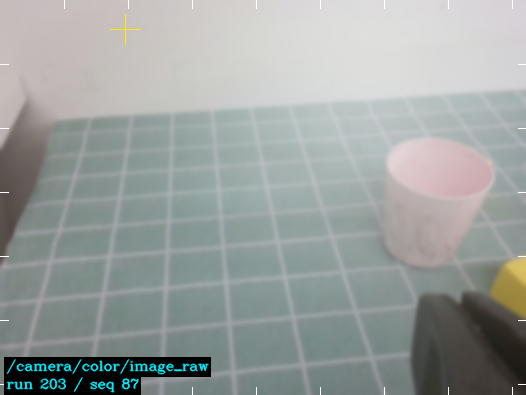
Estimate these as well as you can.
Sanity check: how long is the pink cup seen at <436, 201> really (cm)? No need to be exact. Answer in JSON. {"result_cm": 11}
